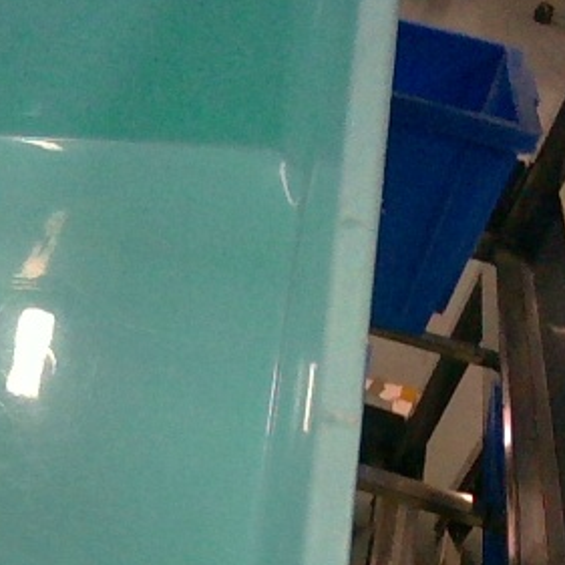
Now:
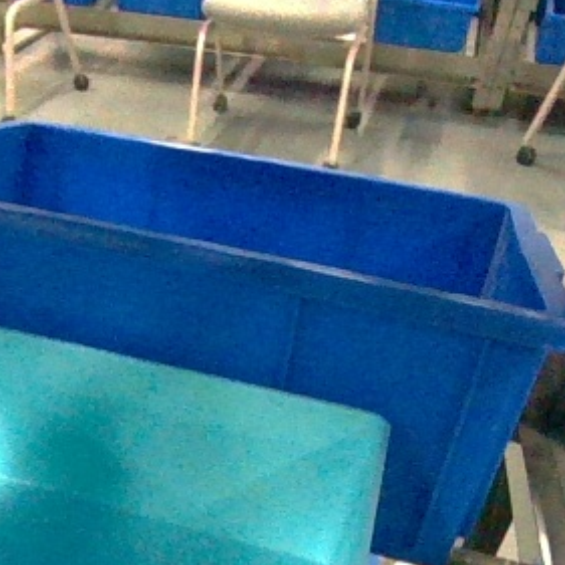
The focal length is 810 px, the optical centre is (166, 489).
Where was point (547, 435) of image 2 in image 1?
[518, 255]
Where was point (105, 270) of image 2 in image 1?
hidden
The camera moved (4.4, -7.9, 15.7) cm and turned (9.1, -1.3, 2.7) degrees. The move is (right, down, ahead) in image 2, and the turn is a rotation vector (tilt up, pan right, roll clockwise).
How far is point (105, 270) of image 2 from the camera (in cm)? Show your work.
In image 1: hidden, so can't triangulate
Depth: about 46.4 cm
